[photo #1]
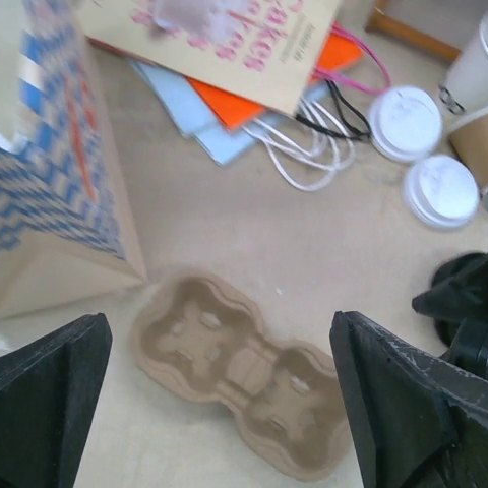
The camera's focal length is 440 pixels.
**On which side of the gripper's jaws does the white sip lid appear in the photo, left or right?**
Right

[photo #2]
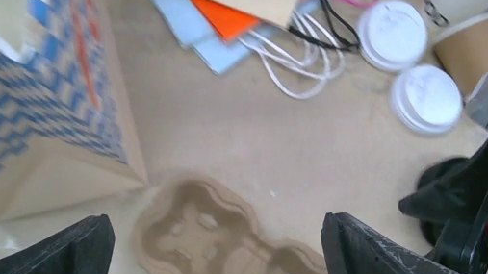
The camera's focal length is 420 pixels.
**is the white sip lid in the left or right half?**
Right

